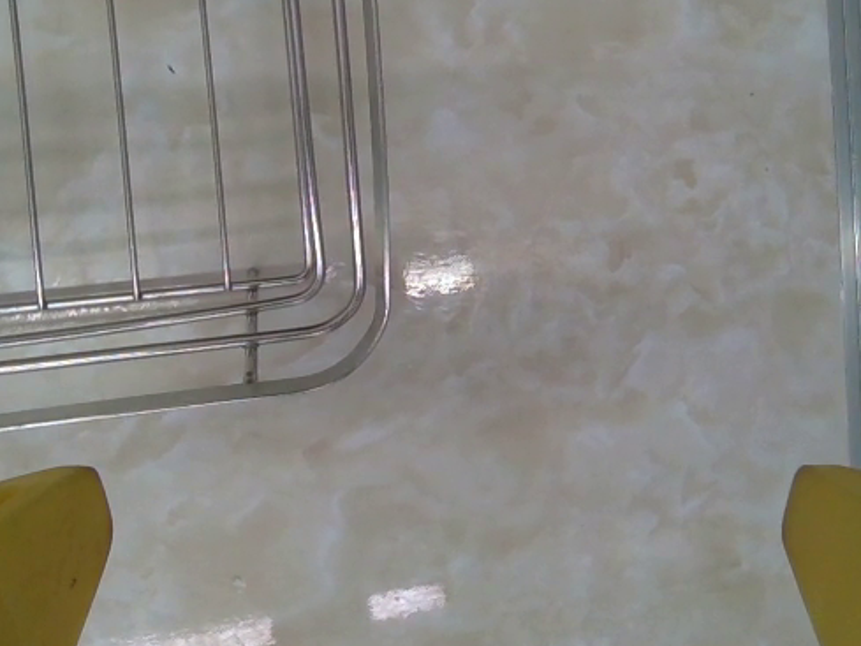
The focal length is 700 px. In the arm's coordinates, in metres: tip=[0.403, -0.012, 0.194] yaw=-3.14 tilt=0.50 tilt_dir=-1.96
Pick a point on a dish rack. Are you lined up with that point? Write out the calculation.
Dish rack: pixel (85, 231)
Spot straight below the gripper: (348, 332)
Gap right in the image: about -0.096 m
Gap up in the image: about 0.040 m
Image right, in the arm's axes = (cos(yaw), sin(yaw)) = (cos(-3.14), sin(-3.14)) = (-1.000, -0.002)
Image up, in the arm's axes = (-sin(yaw), cos(yaw)) = (0.002, -1.000)
Move = gap right * image right + gap up * image up = -0.096 * (-1.000, -0.002) + 0.040 * (0.002, -1.000) = (0.096, -0.040) m
Target = tip + move = (0.403, -0.012) + (0.096, -0.040) = (0.499, -0.052) m
Length of the move = sqrt(0.096^2 + (-0.040)^2) = 0.104 m
Lined up (within 0.02 m)? 0.104 >= 0.02, so no
